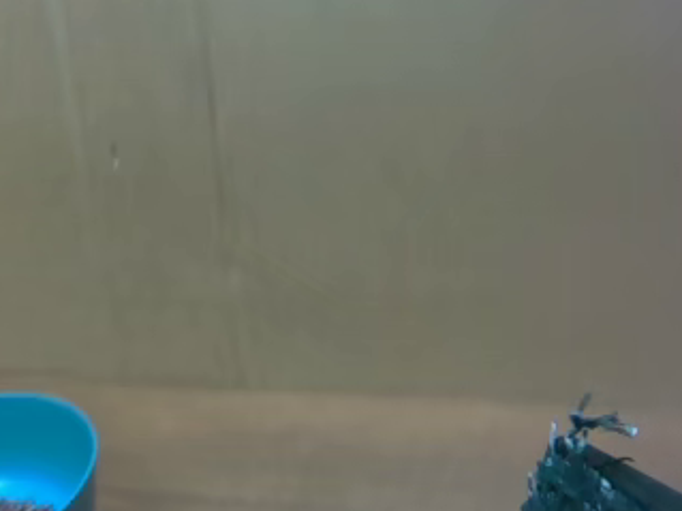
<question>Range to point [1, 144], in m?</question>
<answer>~0.603 m</answer>
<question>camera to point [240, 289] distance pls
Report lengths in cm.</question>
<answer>~62.4 cm</answer>
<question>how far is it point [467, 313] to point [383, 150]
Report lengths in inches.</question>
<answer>~6.0 in</answer>
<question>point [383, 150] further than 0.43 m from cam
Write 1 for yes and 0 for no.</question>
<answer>1</answer>
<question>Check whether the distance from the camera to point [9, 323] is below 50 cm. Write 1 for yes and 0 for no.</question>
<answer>0</answer>
